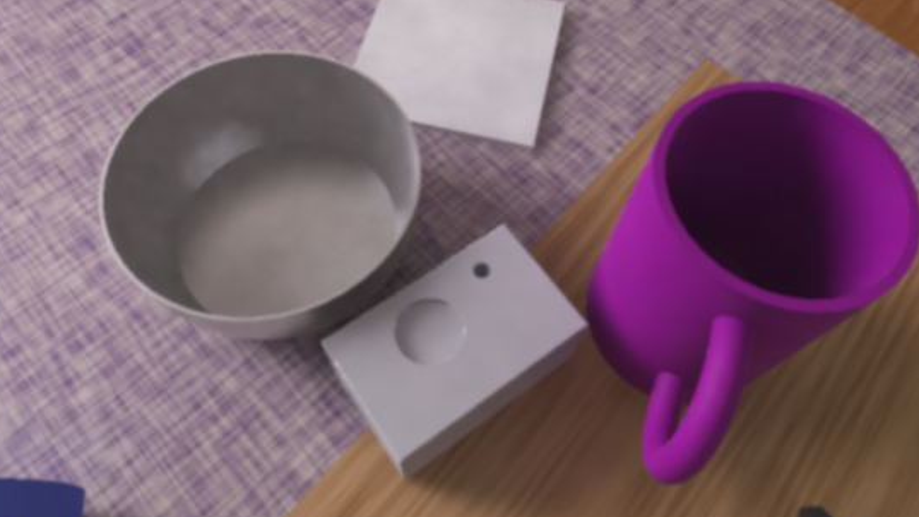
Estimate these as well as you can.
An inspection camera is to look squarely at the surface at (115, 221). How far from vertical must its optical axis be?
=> 86°
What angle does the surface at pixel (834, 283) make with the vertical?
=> 0°
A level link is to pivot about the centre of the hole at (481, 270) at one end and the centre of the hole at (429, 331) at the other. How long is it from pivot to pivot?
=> 1 inch
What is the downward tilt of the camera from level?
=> 65°
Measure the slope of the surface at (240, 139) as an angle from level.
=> 67°
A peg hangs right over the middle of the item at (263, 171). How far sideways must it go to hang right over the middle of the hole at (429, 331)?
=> 3 inches
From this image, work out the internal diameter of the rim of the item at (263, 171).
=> 4 inches
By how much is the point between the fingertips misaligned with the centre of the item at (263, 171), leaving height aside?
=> 5 inches
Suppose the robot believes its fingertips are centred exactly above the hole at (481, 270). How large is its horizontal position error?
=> 3 inches
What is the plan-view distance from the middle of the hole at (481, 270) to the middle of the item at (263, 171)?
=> 3 inches
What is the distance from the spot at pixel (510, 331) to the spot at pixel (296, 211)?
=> 4 inches
